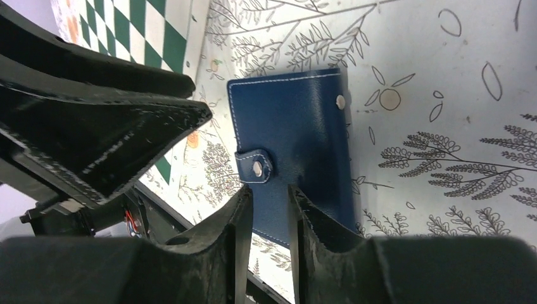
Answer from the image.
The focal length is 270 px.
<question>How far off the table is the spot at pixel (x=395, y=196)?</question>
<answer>0.0 centimeters</answer>
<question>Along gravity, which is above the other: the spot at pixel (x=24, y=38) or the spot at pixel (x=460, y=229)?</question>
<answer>the spot at pixel (x=24, y=38)</answer>
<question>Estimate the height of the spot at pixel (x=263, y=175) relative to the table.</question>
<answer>2.1 centimeters</answer>
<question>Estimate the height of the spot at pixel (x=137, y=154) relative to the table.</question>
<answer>6.9 centimeters</answer>
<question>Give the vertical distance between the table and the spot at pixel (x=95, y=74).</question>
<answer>7.3 centimeters</answer>
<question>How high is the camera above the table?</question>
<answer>11.8 centimeters</answer>
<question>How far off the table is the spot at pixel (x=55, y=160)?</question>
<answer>10.8 centimeters</answer>
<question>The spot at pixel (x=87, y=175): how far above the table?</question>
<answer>9.7 centimeters</answer>
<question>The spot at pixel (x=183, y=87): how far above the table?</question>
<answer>2.3 centimeters</answer>
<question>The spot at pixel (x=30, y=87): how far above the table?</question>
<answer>10.8 centimeters</answer>
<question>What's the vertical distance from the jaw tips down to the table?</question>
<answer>2.7 centimeters</answer>
